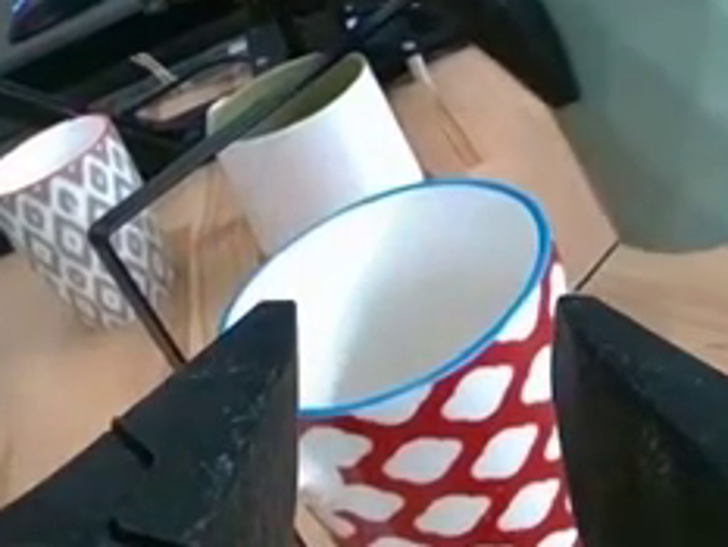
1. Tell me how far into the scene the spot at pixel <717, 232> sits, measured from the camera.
11 inches
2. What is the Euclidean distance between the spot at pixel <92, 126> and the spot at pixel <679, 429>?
21 inches
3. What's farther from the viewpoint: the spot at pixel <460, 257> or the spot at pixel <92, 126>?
the spot at pixel <92, 126>
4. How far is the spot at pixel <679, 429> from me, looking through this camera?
3 inches
